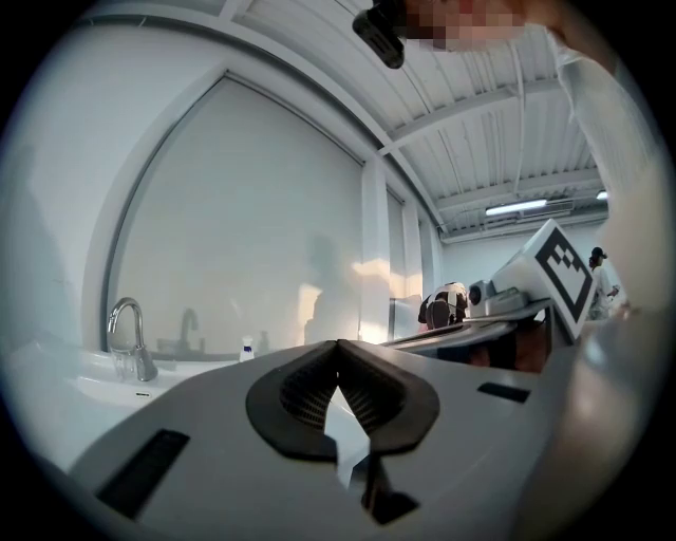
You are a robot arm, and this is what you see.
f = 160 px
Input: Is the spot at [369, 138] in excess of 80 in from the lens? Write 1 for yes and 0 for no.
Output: 0
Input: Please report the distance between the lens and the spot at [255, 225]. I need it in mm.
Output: 721
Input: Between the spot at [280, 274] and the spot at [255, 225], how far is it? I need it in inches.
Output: 10.9
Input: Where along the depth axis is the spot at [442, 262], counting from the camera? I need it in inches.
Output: 120.0
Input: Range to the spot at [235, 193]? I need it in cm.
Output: 65.4
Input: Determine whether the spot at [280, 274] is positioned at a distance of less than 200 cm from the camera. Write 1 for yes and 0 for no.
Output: 1
